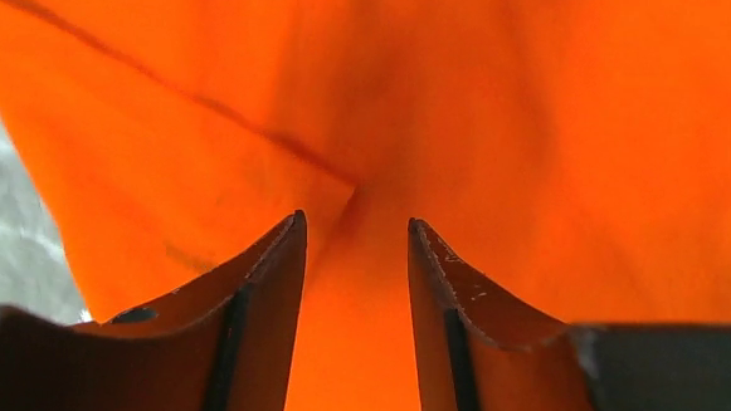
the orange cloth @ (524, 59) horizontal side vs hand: Right.
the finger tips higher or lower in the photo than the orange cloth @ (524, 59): Lower.
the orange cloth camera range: 16.0 cm.
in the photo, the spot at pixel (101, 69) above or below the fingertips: Above.
